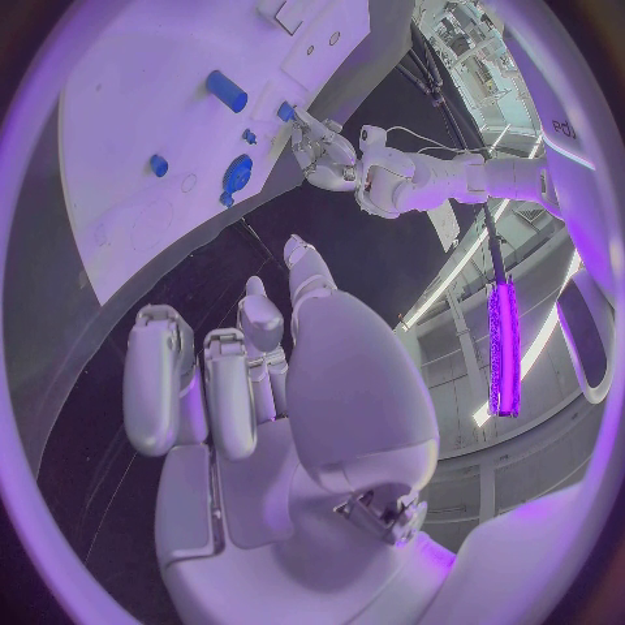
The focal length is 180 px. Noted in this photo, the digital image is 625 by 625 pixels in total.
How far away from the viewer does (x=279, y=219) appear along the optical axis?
3.500ft

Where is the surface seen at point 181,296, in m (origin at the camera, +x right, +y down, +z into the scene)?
(-0.617, -0.063, 0.755)

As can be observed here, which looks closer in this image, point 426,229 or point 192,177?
point 192,177

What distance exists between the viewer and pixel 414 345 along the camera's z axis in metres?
2.507

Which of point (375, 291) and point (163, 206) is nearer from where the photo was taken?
point (163, 206)

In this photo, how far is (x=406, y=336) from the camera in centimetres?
242.9

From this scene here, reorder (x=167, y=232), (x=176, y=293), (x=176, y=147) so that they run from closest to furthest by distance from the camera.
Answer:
(x=176, y=147), (x=167, y=232), (x=176, y=293)

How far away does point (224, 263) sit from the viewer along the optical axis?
0.981 metres

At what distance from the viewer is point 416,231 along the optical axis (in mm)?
983

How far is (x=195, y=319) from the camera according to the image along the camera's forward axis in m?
0.764

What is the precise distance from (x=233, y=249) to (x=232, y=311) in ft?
1.205

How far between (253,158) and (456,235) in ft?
4.747

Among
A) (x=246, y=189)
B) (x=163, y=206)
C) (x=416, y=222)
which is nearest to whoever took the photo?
(x=163, y=206)

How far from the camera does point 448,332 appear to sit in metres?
2.343

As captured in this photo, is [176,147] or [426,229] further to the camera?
[426,229]

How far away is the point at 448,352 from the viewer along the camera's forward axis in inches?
88.14

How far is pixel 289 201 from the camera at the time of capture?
1.005 meters

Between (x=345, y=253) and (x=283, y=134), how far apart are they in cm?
85.4

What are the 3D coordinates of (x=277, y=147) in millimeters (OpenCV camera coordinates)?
(-62, -288, 324)

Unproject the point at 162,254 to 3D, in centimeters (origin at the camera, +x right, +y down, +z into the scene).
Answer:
(-22.7, -7.3, 22.1)

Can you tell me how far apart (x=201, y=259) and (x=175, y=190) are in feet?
2.754

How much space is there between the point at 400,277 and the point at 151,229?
1.258m

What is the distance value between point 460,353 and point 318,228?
2.687m
